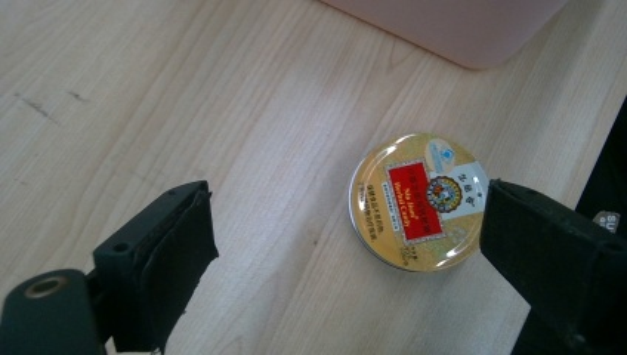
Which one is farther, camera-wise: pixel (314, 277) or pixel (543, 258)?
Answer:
Pixel (314, 277)
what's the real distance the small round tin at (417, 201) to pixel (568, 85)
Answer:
~12.4 centimetres
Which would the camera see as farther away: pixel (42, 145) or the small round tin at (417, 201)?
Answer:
Pixel (42, 145)
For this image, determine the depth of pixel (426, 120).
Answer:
~19.1 centimetres
